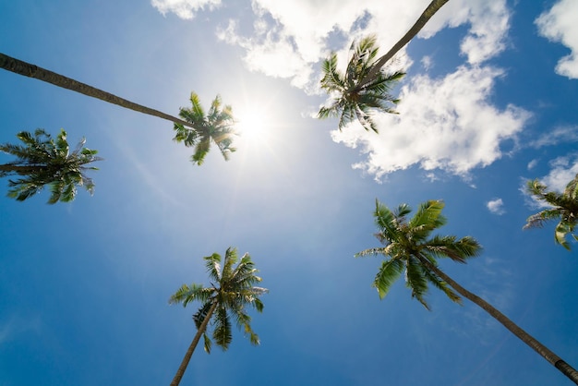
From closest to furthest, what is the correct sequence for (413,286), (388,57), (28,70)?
(28,70) < (388,57) < (413,286)

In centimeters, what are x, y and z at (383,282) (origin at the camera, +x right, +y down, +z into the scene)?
(542, 511, 1471)

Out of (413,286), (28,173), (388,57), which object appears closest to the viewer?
(388,57)

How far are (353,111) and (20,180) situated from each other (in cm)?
2417

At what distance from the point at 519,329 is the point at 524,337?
1.33 ft

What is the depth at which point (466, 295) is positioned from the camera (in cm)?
1207

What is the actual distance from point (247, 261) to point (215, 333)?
5.25m

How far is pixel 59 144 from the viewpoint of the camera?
63.5 feet

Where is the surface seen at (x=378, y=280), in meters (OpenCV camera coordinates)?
(5.21, 5.10, 15.01)

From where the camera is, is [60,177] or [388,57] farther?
[60,177]

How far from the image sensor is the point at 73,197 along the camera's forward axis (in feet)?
68.7

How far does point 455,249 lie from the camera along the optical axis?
1348 centimetres

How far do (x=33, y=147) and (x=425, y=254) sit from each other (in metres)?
26.7

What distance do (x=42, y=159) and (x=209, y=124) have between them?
11747 millimetres

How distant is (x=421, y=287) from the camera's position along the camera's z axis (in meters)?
14.1

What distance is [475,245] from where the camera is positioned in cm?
1306

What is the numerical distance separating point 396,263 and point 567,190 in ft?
50.0

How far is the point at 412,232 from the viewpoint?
1438 centimetres

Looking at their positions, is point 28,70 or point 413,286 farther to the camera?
point 413,286

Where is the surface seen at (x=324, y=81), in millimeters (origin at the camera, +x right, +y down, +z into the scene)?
(2551, -7986, 18422)

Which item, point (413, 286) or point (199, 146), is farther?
point (199, 146)

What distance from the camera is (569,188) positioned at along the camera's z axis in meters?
18.7

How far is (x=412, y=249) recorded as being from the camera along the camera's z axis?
14.5 m
